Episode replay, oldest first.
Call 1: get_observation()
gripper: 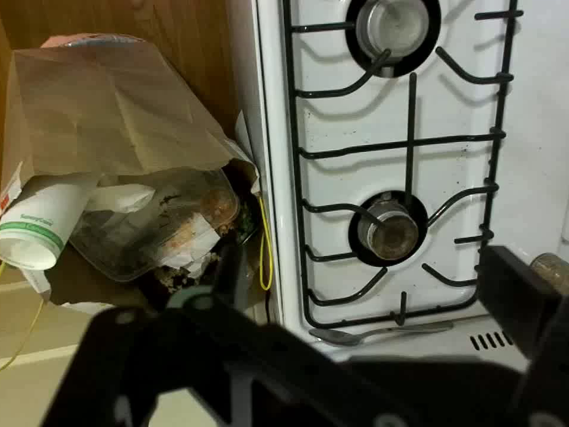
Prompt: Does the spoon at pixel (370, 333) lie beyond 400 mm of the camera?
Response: Yes

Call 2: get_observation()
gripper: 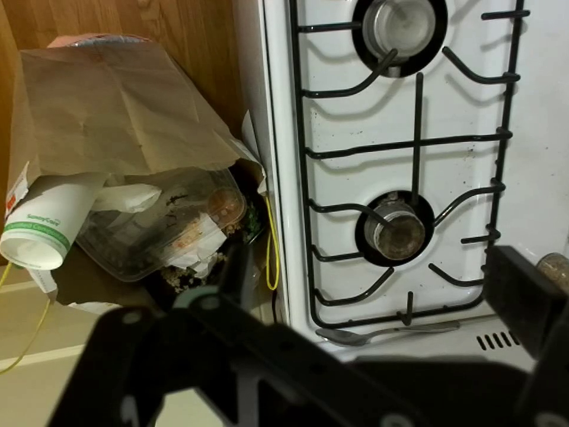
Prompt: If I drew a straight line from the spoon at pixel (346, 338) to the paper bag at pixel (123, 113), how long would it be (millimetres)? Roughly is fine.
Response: Approx. 413 mm

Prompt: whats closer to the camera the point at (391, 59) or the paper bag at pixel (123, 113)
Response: The point at (391, 59)

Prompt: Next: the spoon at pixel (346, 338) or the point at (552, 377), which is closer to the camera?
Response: The point at (552, 377)

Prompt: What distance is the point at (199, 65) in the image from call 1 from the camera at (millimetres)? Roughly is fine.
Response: Approx. 1057 mm

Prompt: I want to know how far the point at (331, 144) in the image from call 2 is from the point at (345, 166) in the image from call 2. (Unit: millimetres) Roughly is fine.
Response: Approx. 31 mm

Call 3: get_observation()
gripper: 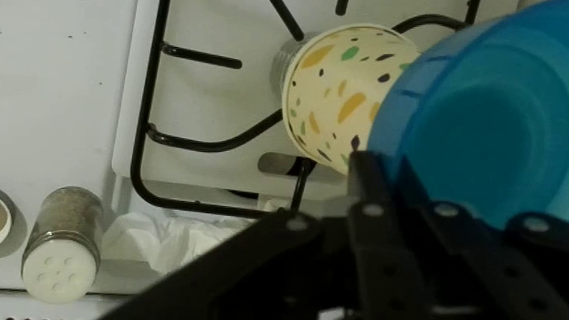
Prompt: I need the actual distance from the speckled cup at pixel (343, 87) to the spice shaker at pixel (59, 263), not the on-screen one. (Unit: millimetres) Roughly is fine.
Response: Approx. 188 mm

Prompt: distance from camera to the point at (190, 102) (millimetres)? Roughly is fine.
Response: Approx. 375 mm

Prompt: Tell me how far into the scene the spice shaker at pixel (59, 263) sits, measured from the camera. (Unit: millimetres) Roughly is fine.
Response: Approx. 306 mm

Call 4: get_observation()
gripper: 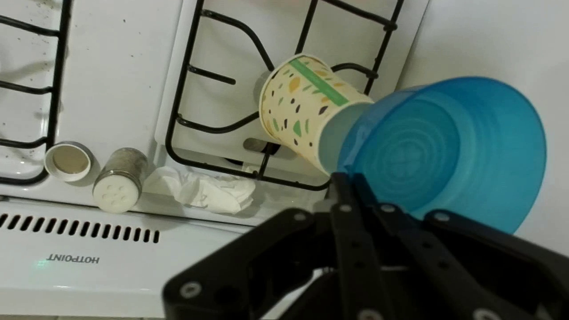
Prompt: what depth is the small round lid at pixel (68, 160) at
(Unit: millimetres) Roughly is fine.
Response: Approx. 368 mm

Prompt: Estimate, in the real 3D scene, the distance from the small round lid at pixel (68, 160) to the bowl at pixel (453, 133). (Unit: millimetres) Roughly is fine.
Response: Approx. 387 mm

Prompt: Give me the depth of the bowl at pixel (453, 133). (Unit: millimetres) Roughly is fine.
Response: Approx. 207 mm

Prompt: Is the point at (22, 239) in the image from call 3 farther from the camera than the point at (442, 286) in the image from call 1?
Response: No

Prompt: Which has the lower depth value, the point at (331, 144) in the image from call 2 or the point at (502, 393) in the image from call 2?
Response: The point at (502, 393) in the image from call 2

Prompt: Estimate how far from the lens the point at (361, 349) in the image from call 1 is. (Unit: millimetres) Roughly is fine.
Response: Approx. 557 mm

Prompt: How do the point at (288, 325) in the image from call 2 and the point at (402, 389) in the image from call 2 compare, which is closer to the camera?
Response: The point at (402, 389) in the image from call 2

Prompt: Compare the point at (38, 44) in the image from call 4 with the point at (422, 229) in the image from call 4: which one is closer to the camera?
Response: The point at (422, 229) in the image from call 4

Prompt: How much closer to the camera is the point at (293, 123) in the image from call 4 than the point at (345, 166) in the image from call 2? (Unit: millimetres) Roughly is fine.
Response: 234 mm

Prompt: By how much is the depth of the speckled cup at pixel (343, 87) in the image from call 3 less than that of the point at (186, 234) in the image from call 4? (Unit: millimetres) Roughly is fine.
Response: 166 mm

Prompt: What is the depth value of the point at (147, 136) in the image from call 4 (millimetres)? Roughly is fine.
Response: Approx. 387 mm

